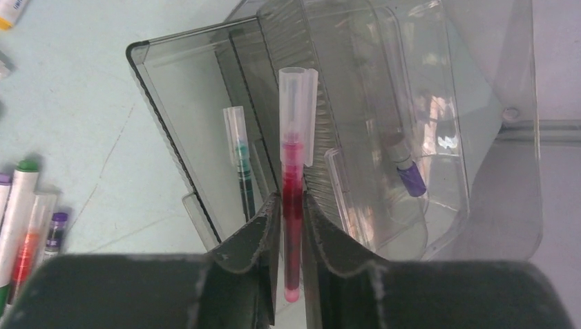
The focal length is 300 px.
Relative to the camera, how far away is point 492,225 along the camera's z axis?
46.4cm

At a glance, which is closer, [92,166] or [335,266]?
[335,266]

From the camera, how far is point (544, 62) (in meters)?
0.399

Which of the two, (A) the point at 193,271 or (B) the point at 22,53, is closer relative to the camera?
(A) the point at 193,271

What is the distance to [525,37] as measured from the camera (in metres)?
0.385

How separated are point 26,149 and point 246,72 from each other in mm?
172

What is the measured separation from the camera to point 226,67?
251mm

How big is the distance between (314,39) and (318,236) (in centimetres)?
9.8

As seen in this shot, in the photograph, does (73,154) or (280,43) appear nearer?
(280,43)

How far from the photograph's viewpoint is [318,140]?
16.5 centimetres

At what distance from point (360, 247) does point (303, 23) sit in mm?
110

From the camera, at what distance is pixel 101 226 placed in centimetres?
24.8

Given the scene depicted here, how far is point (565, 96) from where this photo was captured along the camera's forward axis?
1.371 feet

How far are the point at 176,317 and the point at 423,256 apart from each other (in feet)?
0.903

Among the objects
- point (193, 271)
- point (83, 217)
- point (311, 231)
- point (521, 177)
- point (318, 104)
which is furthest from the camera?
point (521, 177)

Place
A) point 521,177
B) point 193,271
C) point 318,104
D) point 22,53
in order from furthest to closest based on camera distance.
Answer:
point 521,177 → point 22,53 → point 318,104 → point 193,271

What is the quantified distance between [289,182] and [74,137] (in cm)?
20.1

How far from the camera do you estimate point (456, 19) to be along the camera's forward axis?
40.6 centimetres

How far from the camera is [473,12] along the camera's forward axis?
15.14 inches

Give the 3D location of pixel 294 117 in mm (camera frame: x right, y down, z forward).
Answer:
(2, -18, 114)

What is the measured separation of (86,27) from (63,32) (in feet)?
0.051

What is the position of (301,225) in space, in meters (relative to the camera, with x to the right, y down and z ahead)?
(0.005, 0.026, 0.129)

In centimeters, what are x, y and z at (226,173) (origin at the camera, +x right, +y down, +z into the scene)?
(-6.2, 0.9, 29.2)
